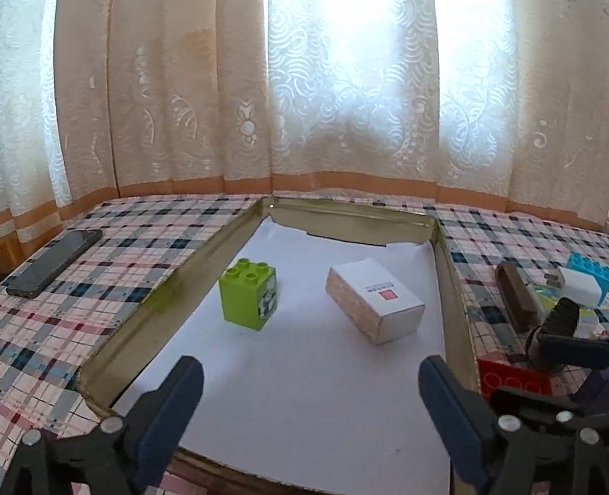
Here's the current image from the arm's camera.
How much more distant from the viewpoint is the point at (x=244, y=234) than the red brick near (x=513, y=378)? I need it in metres.
0.165
Depth-wise, which is further back, the dark phone near (x=55, y=261) or the green brick near (x=247, y=294)?
dark phone
I'd like to know which is nearer the camera: the point at (x=531, y=86) or the grey-brown bar near (x=515, y=296).
grey-brown bar near (x=515, y=296)
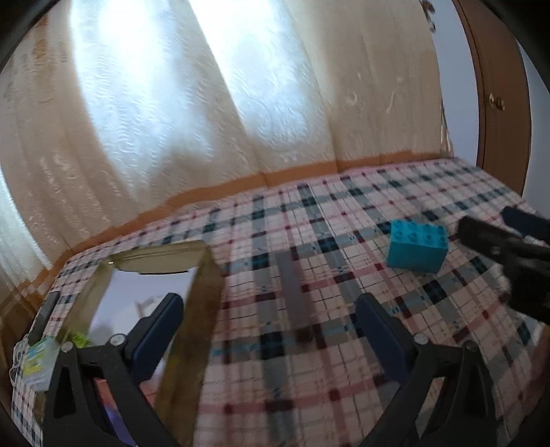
How much more distant from the viewpoint is the dark brown flat bar near (x=292, y=296) than the gold tray near (x=203, y=309)? I need it in metres.
0.027
Depth-wise, which is further back, the point at (x=352, y=349) or the point at (x=389, y=195)?
point at (x=389, y=195)
I'd like to know which is nearer the camera: the point at (x=360, y=233) or the point at (x=397, y=332).
point at (x=397, y=332)
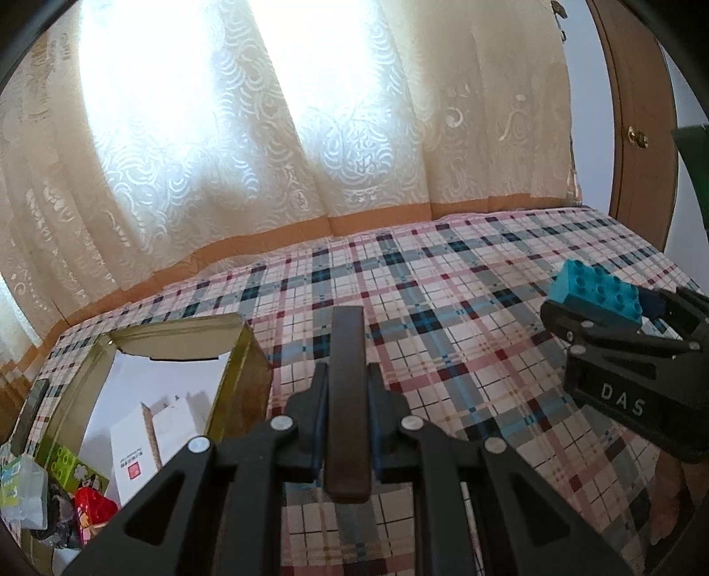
How much more distant from the viewpoint is the point at (x=359, y=250) than the point at (x=306, y=355)? I need it in metres.
0.124
Depth-wise, which is further back, the flat dark brown bar near (x=348, y=398) or the open gold tin box near (x=241, y=354)?
open gold tin box
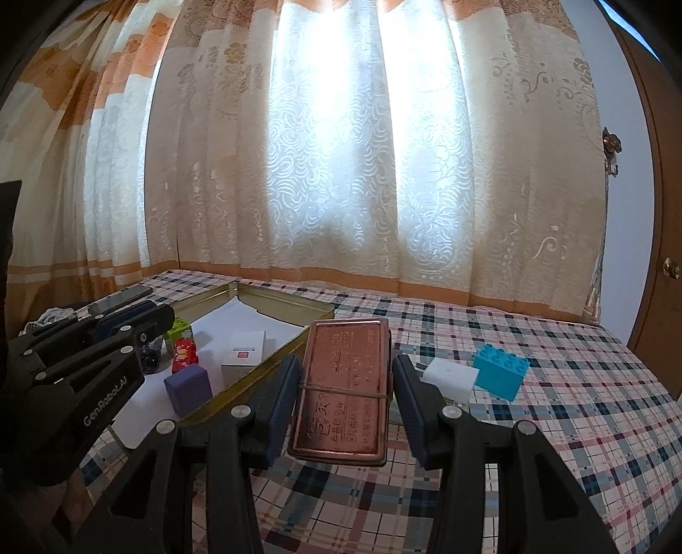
How much more distant from the viewpoint is the copper tin case near (x=343, y=386) than the point at (x=420, y=397)? I need it in metres.
0.027
Depth-wise, which is further back, the white box near (x=245, y=356) or the tray near (x=273, y=305)?
tray
